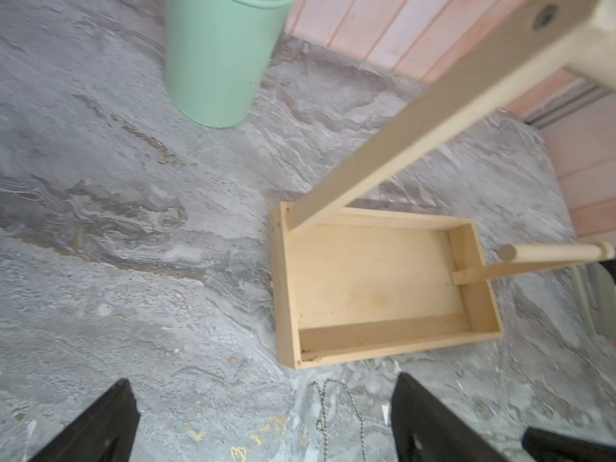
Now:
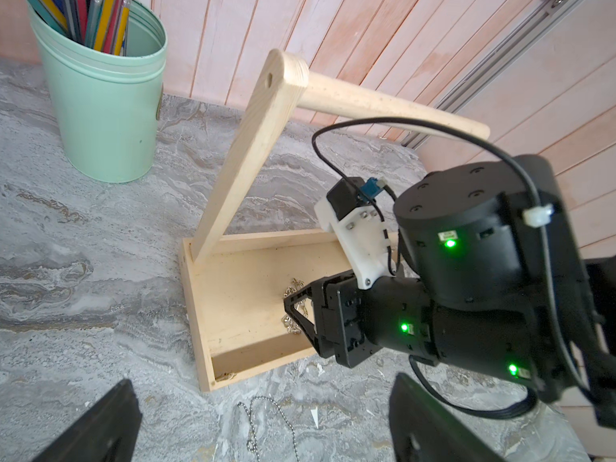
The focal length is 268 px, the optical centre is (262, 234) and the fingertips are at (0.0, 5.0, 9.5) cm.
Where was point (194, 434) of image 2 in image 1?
[269, 402]
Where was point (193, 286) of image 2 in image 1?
[287, 254]
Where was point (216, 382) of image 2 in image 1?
[302, 362]
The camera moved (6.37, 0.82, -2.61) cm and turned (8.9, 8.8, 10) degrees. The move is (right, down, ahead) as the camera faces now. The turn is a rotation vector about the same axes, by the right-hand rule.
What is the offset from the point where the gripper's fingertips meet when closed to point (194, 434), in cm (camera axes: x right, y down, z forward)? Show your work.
Match in image 1: (269, 402)
Lens distortion: small
Corrected for the turn = (269, 402) rotated by (-8.9, -8.8, -10) degrees = (263, 466)
Parallax in x = 263 − 194 = 69 px
Pixels from centre = 263 − 262 = 1 px
Depth = (focal length × move right − pixels from centre × move ahead) / parallax = (268 × 6.37 − 1 × (-2.61)) / 69 = (1707.16 − (-2.61)) / 69 = 1709.77 / 69 = 24.8 cm
Right of the camera ≈ -6.3 cm
Down from the camera ≈ 17.3 cm
Offset = (right, down, depth) − fingertips = (-6.3, 17.3, 24.8) − (0.0, 5.0, 9.5) = (-6.3, 12.3, 15.3) cm
Between the fingers? no
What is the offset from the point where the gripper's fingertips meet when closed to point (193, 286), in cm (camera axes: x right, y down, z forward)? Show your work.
Match in image 1: (287, 254)
Lens distortion: small
Corrected for the turn = (287, 254) rotated by (-8.9, -8.8, -10) degrees = (253, 295)
Parallax in x = 253 − 193 = 60 px
Pixels from centre = 253 − 262 = -9 px
Depth = (focal length × move right − pixels from centre × move ahead) / parallax = (268 × 6.37 − (-9) × (-2.61)) / 60 = (1707.16 − 23.49) / 60 = 1683.67 / 60 = 28.1 cm
Right of the camera ≈ -7.2 cm
Down from the camera ≈ 5.1 cm
Offset = (right, down, depth) − fingertips = (-7.2, 5.1, 28.1) − (0.0, 5.0, 9.5) = (-7.2, 0.1, 18.6) cm
Between the fingers? no
